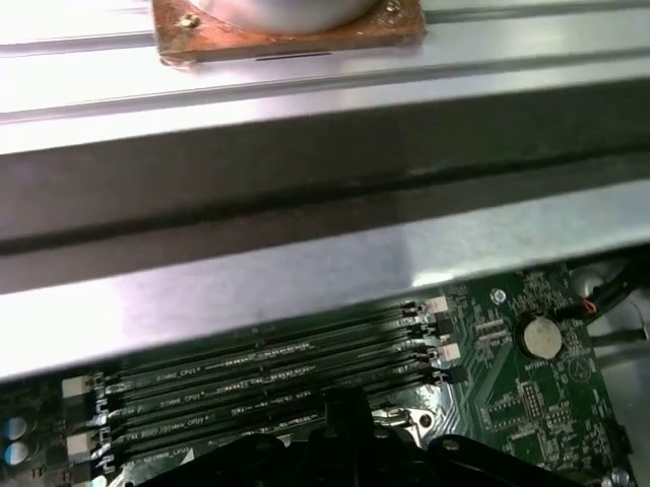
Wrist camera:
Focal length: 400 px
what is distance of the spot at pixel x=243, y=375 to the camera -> That's 17 centimeters.
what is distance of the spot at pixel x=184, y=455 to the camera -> That's 16 centimeters.
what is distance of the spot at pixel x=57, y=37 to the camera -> That's 21 centimeters.
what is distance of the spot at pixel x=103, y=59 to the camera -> That's 21 centimeters.
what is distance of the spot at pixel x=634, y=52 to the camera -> That's 27 centimeters.
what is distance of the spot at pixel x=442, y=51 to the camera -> That's 25 centimeters.
